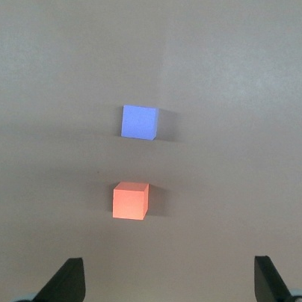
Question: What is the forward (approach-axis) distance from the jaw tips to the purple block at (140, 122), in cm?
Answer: 38.8 centimetres

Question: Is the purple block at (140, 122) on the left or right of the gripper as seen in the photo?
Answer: left

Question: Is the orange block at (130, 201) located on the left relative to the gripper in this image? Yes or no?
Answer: yes

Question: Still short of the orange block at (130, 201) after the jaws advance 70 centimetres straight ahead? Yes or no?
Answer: no

